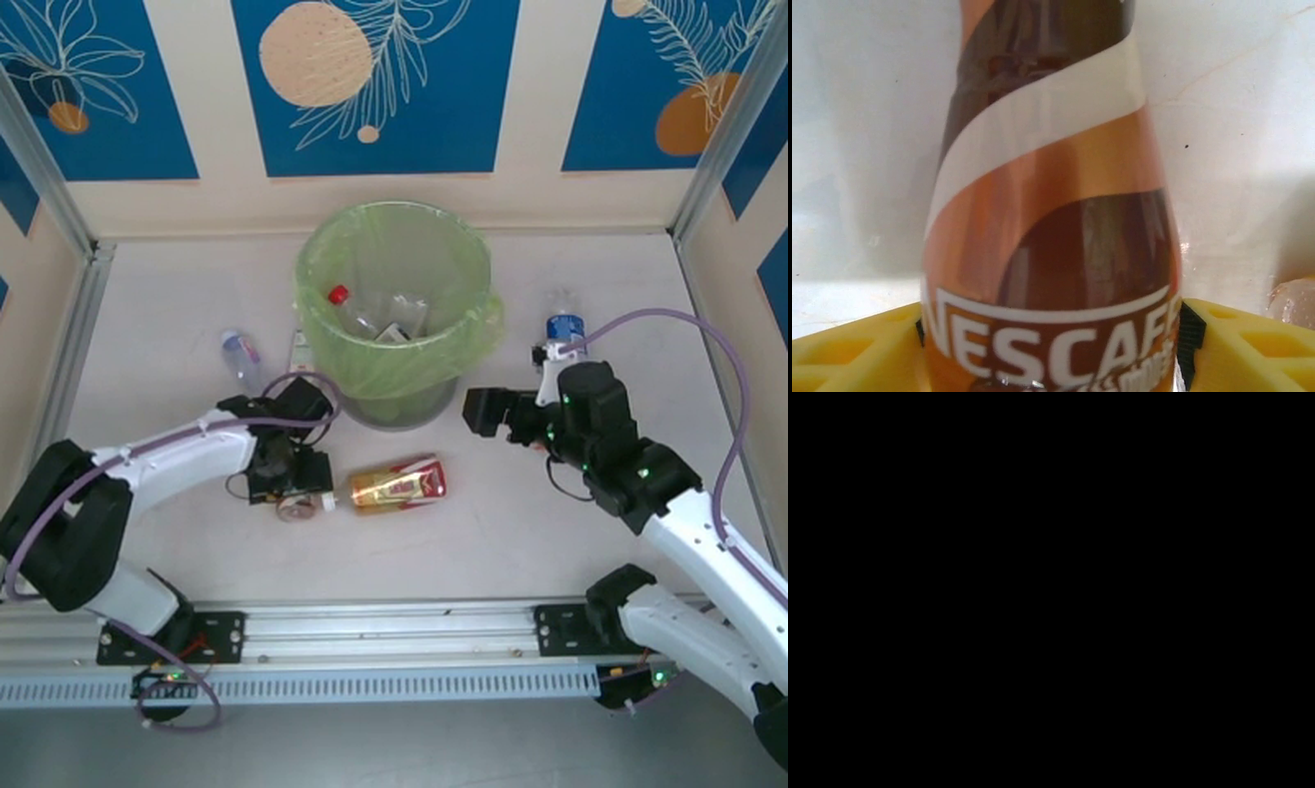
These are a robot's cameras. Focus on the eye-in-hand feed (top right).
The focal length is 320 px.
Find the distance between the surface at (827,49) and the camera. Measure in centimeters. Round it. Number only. 8
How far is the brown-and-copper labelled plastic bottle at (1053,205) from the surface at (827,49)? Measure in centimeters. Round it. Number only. 8
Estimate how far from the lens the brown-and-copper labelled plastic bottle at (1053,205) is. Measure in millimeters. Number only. 47
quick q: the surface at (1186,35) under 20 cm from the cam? Yes
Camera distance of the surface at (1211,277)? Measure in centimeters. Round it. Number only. 12
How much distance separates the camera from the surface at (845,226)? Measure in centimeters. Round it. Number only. 10
